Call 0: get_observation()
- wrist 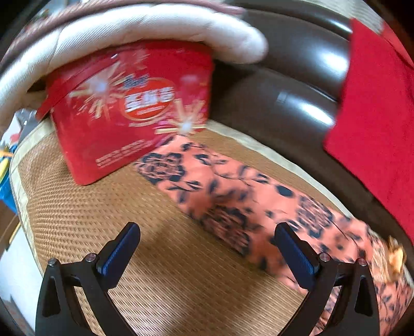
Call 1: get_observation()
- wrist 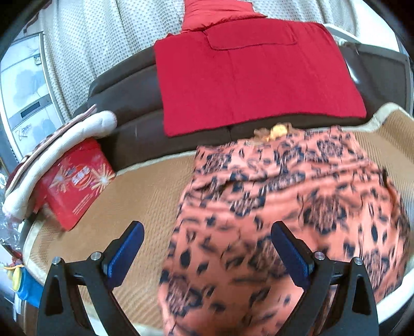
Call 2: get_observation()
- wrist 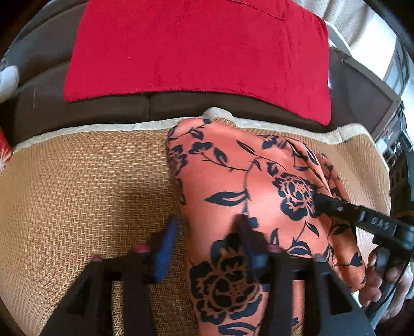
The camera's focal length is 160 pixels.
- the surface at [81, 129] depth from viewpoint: 0.26 m
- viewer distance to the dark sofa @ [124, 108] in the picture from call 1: 0.59 m
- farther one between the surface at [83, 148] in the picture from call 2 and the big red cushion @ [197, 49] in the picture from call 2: the big red cushion @ [197, 49] in the picture from call 2
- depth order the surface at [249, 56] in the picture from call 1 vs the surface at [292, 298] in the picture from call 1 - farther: the surface at [249, 56] in the picture from call 1
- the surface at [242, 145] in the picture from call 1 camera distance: 0.41 m
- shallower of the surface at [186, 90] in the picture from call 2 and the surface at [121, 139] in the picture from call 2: the surface at [121, 139] in the picture from call 2
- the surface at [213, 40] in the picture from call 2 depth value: 0.26 m
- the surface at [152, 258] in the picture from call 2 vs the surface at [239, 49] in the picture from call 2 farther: the surface at [239, 49] in the picture from call 2
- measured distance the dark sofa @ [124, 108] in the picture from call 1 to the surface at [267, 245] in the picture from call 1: 0.71 m
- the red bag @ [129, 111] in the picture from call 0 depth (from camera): 0.20 m
